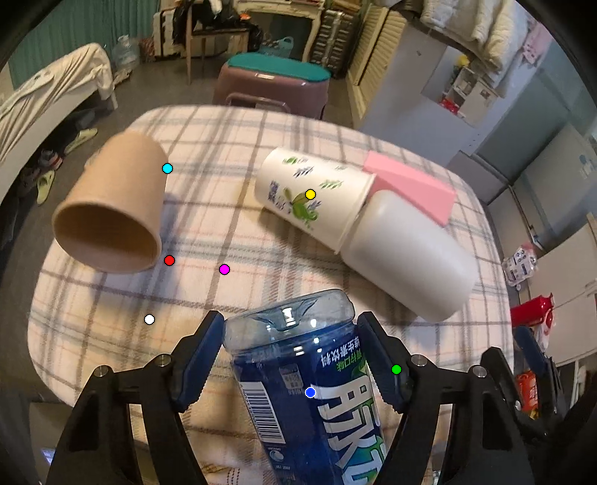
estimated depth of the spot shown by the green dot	6.7 centimetres
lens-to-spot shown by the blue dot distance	7.9 centimetres
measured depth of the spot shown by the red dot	16.9 centimetres
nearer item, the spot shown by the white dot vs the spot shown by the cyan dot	the spot shown by the white dot
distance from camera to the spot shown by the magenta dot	17.5 centimetres
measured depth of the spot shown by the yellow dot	15.5 centimetres
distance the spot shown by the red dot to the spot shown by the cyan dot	7.9 centimetres
